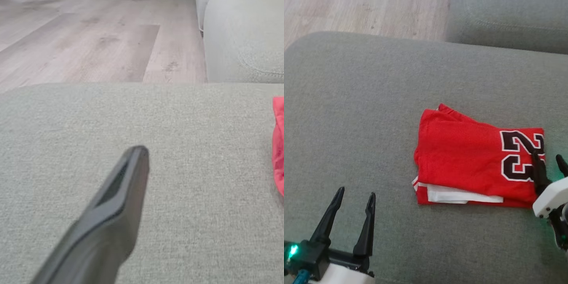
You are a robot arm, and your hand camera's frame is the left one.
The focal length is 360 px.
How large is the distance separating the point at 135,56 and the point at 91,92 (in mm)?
1377

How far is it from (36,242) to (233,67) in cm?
57.6

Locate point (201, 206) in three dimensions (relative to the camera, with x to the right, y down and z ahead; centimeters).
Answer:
(4.1, 4.5, 24.7)

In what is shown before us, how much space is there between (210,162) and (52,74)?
139.0cm

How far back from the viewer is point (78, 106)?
0.417m

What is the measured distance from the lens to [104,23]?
7.947 ft

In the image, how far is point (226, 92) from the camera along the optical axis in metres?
0.430

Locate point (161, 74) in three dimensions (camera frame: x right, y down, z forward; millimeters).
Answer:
(85, -293, 1554)

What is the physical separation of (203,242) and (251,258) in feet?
0.103

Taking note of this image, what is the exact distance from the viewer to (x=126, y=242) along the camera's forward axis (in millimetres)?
88

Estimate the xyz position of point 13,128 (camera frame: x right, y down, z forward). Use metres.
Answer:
(-0.125, -0.014, 0.387)

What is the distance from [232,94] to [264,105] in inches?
2.00

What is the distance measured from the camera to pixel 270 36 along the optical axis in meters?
0.737

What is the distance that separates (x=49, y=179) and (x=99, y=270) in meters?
0.230

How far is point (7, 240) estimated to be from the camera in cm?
24.6

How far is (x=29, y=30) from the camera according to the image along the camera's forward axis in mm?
2272

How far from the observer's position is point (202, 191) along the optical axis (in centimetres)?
26.0

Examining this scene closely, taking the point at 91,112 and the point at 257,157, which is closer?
the point at 257,157

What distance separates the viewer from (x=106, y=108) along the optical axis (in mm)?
405
